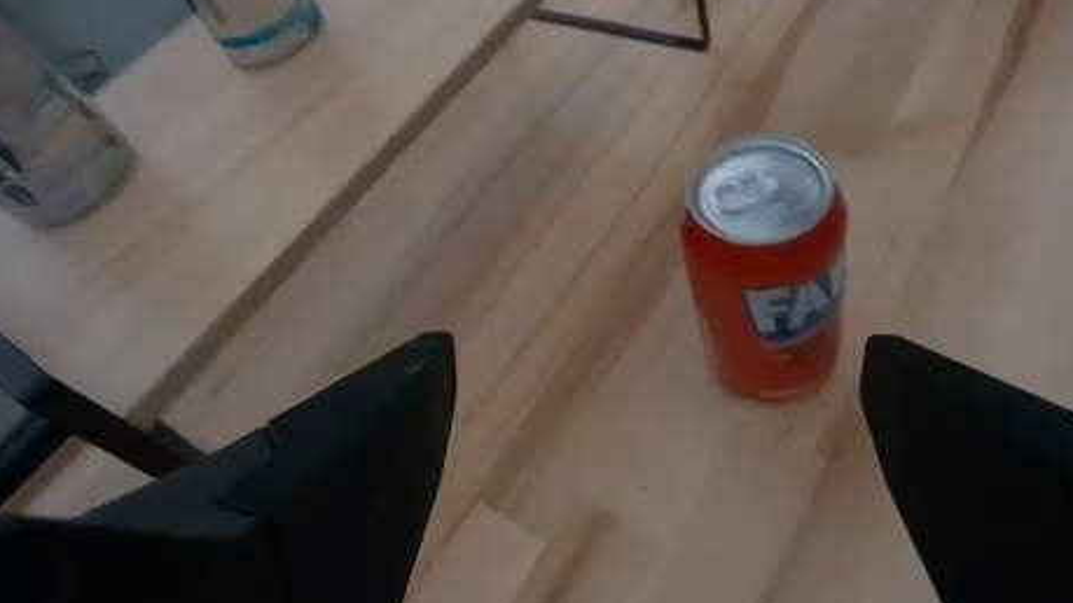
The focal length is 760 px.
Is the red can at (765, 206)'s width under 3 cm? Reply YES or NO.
NO
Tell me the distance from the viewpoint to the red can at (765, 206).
11 in
